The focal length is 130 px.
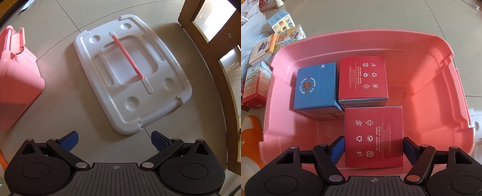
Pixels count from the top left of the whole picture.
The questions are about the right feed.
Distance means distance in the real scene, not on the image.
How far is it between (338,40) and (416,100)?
199mm

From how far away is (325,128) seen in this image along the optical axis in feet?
0.91

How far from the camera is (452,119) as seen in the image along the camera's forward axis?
151mm

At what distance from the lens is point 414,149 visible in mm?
98

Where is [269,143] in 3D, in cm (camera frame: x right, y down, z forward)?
(-12.4, 5.7, 13.7)

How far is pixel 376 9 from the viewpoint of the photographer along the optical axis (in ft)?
1.38

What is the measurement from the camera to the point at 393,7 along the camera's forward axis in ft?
1.40

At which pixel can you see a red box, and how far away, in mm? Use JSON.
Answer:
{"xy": [363, 78], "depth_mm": 189}

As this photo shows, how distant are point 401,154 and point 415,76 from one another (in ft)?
0.59

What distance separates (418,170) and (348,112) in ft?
0.31

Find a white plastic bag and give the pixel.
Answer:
(243, 29)

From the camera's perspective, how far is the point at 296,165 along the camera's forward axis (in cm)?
6.6

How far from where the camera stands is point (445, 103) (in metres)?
0.17

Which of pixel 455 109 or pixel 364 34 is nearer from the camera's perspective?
pixel 455 109

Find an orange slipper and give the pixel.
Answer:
[249, 140]

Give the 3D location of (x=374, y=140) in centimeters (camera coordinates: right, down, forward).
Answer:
(1.3, 4.3, 13.0)

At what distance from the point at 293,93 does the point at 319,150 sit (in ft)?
0.50

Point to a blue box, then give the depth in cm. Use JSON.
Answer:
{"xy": [316, 88], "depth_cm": 19.0}

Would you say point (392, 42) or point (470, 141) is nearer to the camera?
point (470, 141)

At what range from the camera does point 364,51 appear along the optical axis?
0.20 meters

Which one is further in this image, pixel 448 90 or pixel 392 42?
pixel 392 42

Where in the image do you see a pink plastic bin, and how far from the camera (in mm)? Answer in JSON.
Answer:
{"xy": [438, 48], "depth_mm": 171}
